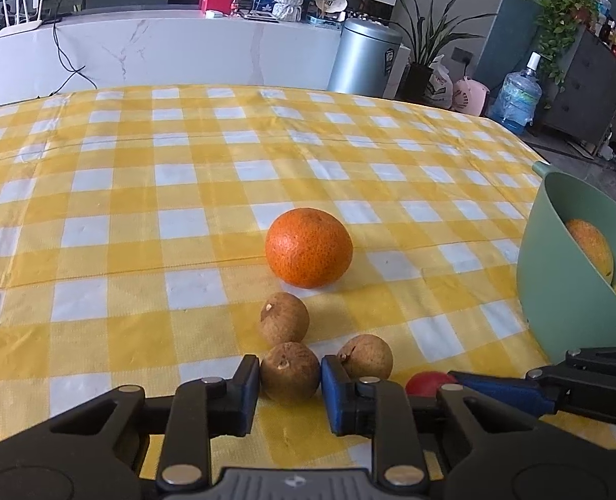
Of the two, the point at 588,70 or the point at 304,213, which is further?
the point at 588,70

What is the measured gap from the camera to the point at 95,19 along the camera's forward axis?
114.4 cm

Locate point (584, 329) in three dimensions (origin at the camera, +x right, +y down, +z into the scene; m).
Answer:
(0.158, 0.042, 0.169)

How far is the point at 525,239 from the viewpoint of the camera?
234mm

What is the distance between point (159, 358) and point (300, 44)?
166.1 centimetres

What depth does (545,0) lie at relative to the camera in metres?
1.720

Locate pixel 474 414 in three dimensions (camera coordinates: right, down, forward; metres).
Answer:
(0.043, 0.041, 0.084)

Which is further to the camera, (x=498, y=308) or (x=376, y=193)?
(x=376, y=193)

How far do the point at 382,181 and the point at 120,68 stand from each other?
1439mm

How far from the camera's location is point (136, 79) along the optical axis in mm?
1344

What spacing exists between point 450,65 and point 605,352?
248.2 cm

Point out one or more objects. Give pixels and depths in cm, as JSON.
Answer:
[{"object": "orange", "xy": [309, 247], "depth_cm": 19.1}, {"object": "cloth", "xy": [89, 200], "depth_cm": 22.7}, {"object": "brown longan", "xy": [290, 369], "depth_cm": 14.3}, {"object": "basket", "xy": [556, 260], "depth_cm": 18.5}]

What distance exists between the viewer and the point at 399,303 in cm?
22.1

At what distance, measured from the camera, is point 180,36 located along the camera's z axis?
1.300m

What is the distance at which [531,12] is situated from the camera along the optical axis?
190.1cm

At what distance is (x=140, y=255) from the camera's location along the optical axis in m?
0.203

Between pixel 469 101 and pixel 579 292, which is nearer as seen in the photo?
pixel 579 292

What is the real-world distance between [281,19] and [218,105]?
1.433m
